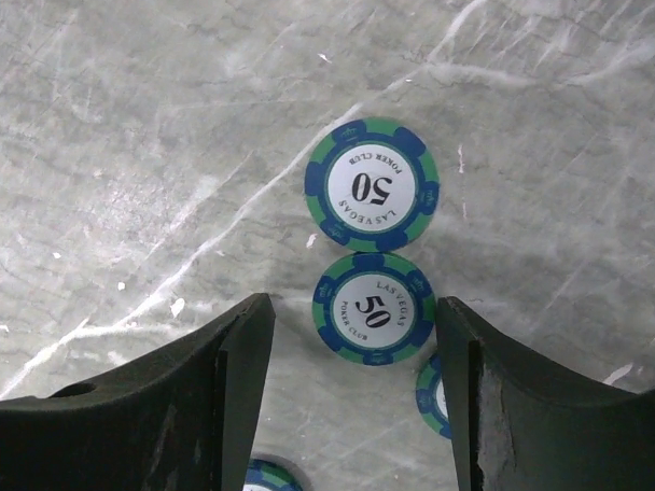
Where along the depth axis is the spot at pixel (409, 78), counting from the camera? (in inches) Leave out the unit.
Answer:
5.1
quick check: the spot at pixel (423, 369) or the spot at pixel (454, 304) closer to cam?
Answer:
spot at pixel (454, 304)
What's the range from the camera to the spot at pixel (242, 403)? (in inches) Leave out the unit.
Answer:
4.6
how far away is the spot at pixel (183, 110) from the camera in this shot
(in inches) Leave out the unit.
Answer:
5.6
